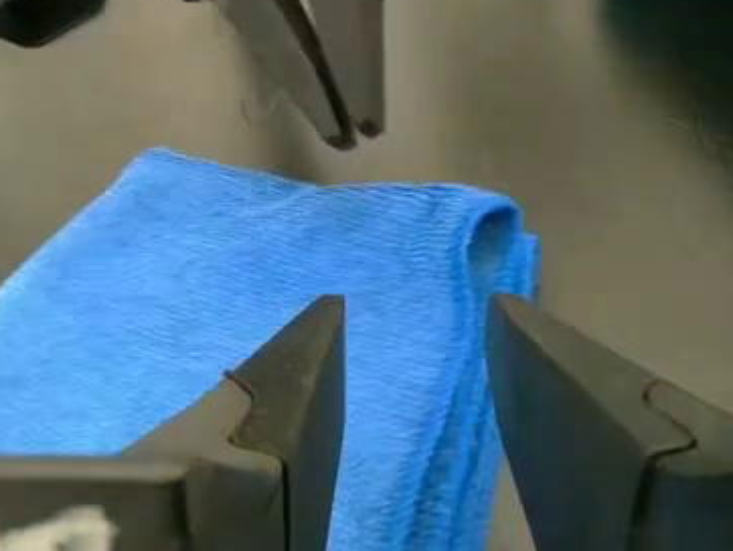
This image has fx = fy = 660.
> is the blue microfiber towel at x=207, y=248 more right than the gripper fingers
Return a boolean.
false
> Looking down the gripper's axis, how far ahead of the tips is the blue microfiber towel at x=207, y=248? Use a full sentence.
Looking down the gripper's axis, the fingertips are behind the blue microfiber towel at x=207, y=248 by 78 mm.
